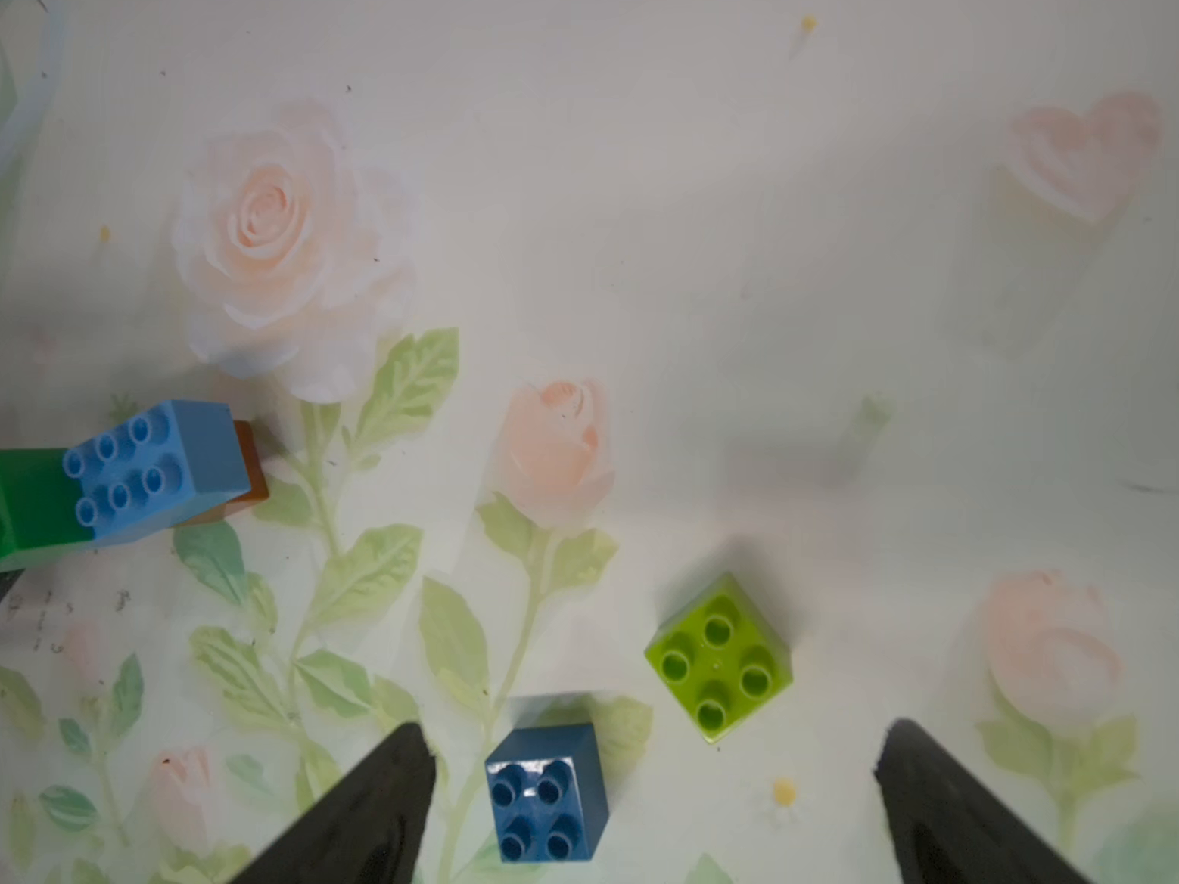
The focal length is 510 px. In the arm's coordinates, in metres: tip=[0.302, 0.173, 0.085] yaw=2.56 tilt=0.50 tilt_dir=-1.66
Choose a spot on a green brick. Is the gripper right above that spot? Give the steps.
Green brick: at (715, 652)
Spot straight below the gripper: (707, 626)
Offset right in the picture ~ 0.003 m
Offset up in the picture ~ -0.008 m
Picture right, in the arm's axes = (cos(yaw), sin(yaw)) = (cos(2.56), sin(2.56)) = (-0.836, 0.549)
Picture up, in the arm's axes = (-sin(yaw), cos(yaw)) = (-0.549, -0.836)
Move = offset right * picture right + offset up * picture up = 0.003 * (-0.836, 0.549) + (-0.008) * (-0.549, -0.836) = (0.002, 0.008) m
Goal = tip + move = (0.302, 0.173) + (0.002, 0.008) = (0.304, 0.181) m
Length of the move = sqrt(0.002**2 + 0.008**2) = 0.008 m
Lined up (within 0.02 m)? 0.008 < 0.02, so yes
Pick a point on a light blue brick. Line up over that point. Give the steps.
Light blue brick: at (160, 469)
Spot straight below the gripper: (707, 626)
Offset right in the picture ~ -0.179 m
Offset up in the picture ~ 0.041 m
Picture right, in the arm's axes = (cos(yaw), sin(yaw)) = (cos(2.56), sin(2.56)) = (-0.836, 0.549)
Picture up, in the arm's axes = (-sin(yaw), cos(yaw)) = (-0.549, -0.836)
Move = offset right * picture right + offset up * picture up = -0.179 * (-0.836, 0.549) + 0.041 * (-0.549, -0.836) = (0.127, -0.133) m
Goal = tip + move = (0.302, 0.173) + (0.127, -0.133) = (0.429, 0.040) m
Length of the move = sqrt(0.127**2 + (-0.133)**2) = 0.184 m
Already lined up (within 0.02 m)? 0.184 >= 0.02, so no
